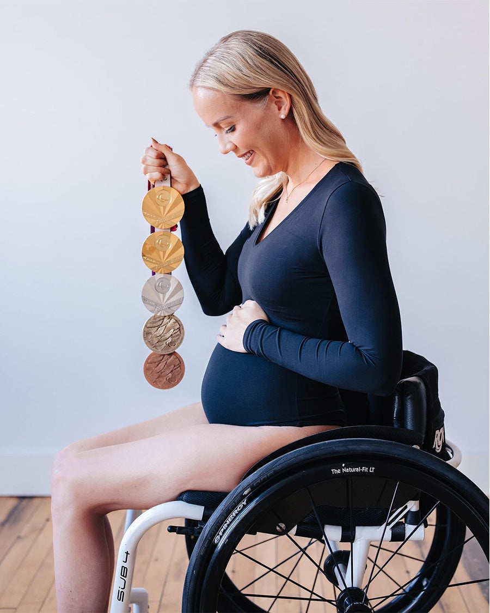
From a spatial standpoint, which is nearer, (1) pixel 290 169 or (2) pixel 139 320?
(1) pixel 290 169

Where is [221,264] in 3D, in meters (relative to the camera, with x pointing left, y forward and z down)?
(0.06, 1.48, -0.10)

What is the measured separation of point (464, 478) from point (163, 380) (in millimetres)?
669

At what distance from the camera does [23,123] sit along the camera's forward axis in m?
2.10

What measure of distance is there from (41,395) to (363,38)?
1690mm

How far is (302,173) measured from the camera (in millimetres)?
1177

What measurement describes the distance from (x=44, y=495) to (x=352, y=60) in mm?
1921

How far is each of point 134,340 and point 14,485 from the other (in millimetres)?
722

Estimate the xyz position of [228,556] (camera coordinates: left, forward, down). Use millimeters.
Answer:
(25, 920, 373)

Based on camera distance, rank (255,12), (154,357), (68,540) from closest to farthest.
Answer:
(68,540) → (154,357) → (255,12)

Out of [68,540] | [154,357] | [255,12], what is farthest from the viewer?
[255,12]

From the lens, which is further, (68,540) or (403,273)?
(403,273)

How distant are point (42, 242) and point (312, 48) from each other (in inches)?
44.9

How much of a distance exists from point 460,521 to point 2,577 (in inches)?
51.3

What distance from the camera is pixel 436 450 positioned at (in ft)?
3.53

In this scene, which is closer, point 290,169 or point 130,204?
point 290,169

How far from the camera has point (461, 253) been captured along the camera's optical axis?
86.2 inches

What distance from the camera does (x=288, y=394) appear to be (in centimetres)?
108

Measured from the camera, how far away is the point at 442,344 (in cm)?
224

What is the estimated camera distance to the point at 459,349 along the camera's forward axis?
2250 mm

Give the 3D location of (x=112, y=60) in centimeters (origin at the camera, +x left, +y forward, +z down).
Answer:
(44, 205, -82)

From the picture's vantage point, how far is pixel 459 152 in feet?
6.98

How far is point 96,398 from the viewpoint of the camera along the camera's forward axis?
89.7 inches
